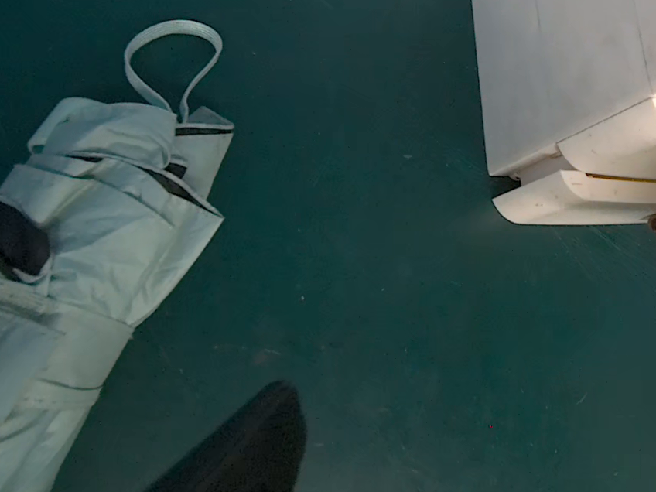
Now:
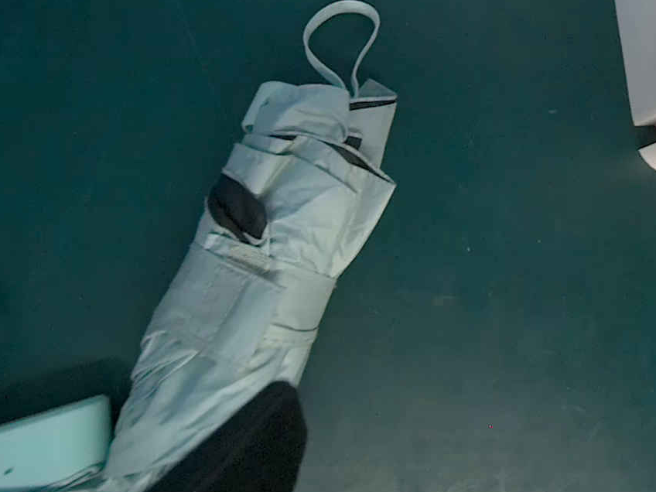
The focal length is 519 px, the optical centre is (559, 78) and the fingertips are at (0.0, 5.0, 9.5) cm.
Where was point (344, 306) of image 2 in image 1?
[139, 363]
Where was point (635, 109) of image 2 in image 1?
[490, 159]
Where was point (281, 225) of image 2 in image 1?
[69, 259]
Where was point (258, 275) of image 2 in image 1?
[28, 319]
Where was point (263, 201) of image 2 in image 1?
[47, 231]
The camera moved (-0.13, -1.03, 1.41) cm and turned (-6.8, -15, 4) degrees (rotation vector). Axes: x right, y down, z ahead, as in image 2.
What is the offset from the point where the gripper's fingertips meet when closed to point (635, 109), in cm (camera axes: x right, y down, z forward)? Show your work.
In image 1: (490, 159)
Lens distortion: small, but non-square pixels can throw off triangulation
Depth by eye ≈ 34.1 cm
Right of the camera = (x − centre x) × depth ÷ focal length = (635 − 559) × 34.1 ÷ 519 = 5.0 cm
Down from the camera = (y − centre y) × depth ÷ focal length = (109 − 78) × 34.1 ÷ 519 = 2.0 cm
Offset = (right, down, depth) − fingertips = (5.0, 2.0, 34.1) − (0.0, 5.0, 9.5) = (5.0, -3.0, 24.6) cm
Between the fingers? no
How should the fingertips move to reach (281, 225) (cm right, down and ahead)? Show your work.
In image 1: (69, 259)
Lens distortion: small
Without the rotation = (69, 259) rotated by (6.8, 15, -4) degrees = (298, 191)
Parallax in y = 191 − 225 = -34 px
Pixels from centre = 191 − 78 = 113 px
Depth = (focal length × move down − pixels from centre × move ahead) ÷ parallax = (519 × (-1.03) − 113 × 1.41) ÷ (-34) = (-534.57 − 159.33) ÷ (-34) = -693.9 ÷ (-34) = 20.4 cm
Right of the camera ≈ -10.9 cm
Down from the camera ≈ 5.4 cm
Offset = (right, down, depth) − fingertips = (-10.9, 5.4, 20.4) − (0.0, 5.0, 9.5) = (-10.9, 0.4, 10.9) cm
Between the fingers? no
